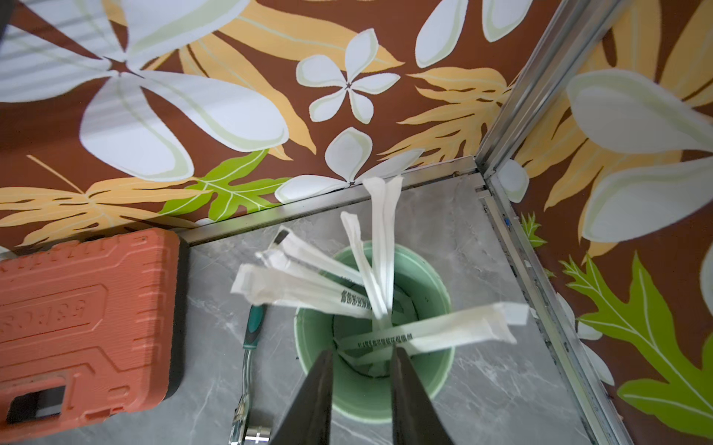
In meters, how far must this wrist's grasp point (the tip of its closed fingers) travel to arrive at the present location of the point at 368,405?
0.092

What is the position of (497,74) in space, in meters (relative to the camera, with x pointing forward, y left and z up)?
(0.275, -0.156, 0.152)

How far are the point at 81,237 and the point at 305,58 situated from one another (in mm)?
399

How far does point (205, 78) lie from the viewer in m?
0.205

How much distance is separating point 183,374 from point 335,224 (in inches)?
10.04

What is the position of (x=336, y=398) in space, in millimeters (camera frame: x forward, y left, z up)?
(159, 12, -105)

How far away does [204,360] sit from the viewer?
12.13 inches

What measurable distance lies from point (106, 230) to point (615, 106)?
612 mm

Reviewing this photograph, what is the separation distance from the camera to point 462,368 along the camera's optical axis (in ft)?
0.937

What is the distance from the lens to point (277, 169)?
0.324m

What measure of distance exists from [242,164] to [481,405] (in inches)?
14.71

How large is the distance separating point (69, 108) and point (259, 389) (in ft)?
1.007

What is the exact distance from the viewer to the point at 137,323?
27.4 centimetres

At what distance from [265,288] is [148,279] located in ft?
0.801

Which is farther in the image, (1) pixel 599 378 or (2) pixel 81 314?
(1) pixel 599 378

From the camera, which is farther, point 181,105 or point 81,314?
point 81,314

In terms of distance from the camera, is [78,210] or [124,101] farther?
[78,210]

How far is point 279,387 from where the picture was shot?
0.292m

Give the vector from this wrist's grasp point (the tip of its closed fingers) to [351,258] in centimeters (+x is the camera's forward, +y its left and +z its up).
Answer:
(9.3, 0.3, 2.5)

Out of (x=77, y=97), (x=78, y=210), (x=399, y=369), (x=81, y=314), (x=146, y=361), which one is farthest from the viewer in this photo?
(x=78, y=210)

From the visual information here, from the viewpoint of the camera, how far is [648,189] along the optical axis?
0.216 meters

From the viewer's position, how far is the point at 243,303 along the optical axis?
33.0cm

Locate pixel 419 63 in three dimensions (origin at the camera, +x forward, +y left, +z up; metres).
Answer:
(0.240, -0.062, 0.142)

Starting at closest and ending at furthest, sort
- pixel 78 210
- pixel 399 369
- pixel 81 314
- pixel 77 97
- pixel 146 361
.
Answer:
1. pixel 399 369
2. pixel 77 97
3. pixel 146 361
4. pixel 81 314
5. pixel 78 210

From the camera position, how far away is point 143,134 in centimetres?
23.5

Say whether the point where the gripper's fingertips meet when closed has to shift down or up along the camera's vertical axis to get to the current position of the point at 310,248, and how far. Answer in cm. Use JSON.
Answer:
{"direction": "up", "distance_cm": 3.5}

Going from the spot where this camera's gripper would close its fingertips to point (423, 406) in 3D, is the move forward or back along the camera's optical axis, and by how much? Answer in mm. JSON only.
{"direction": "back", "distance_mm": 27}
